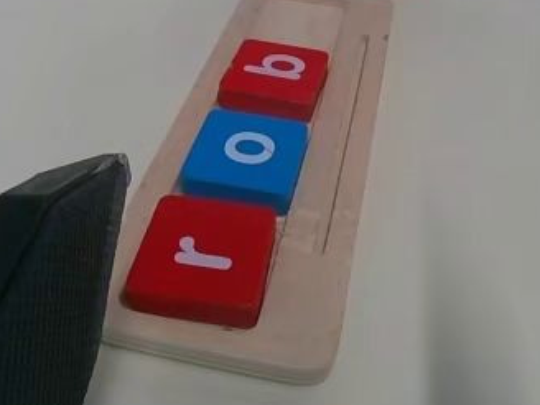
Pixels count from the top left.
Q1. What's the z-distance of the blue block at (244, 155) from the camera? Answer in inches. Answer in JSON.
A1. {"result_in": 7.2}

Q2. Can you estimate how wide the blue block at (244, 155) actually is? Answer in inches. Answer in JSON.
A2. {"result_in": 1.2}

